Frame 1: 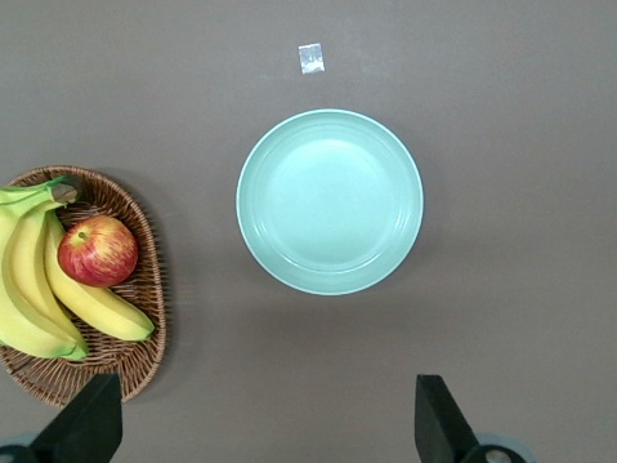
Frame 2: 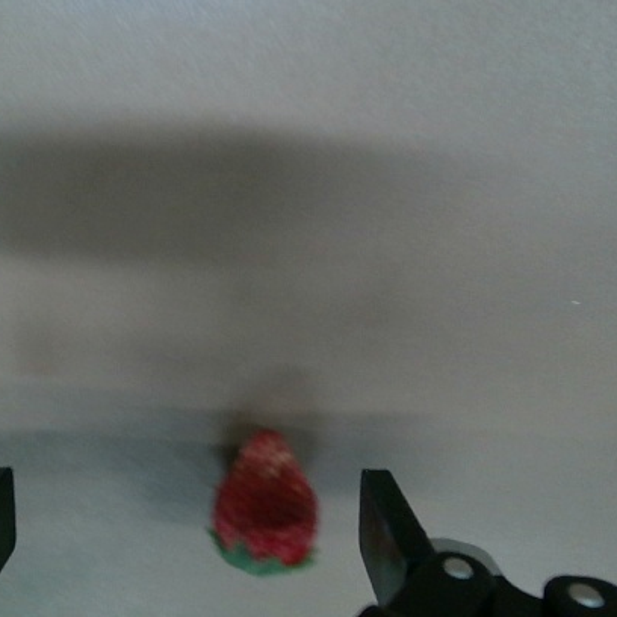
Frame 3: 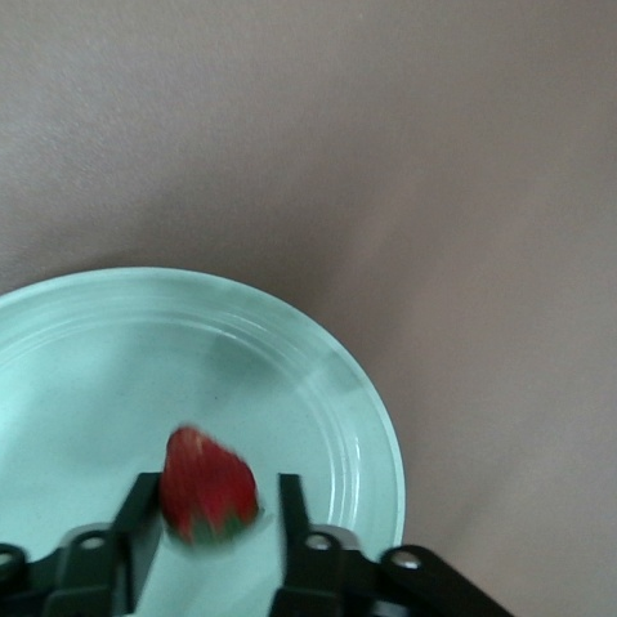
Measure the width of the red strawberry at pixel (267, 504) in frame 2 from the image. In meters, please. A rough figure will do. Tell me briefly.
Best guess: 0.03 meters.
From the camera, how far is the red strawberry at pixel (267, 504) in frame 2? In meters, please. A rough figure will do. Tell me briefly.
The red strawberry at pixel (267, 504) in frame 2 sits about 0.15 meters away.
